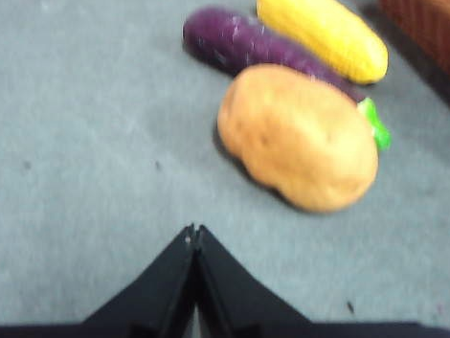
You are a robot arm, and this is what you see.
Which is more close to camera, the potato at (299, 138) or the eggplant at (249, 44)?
the potato
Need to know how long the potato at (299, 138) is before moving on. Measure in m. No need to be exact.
around 0.09 m
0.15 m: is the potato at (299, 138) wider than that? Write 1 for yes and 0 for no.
0
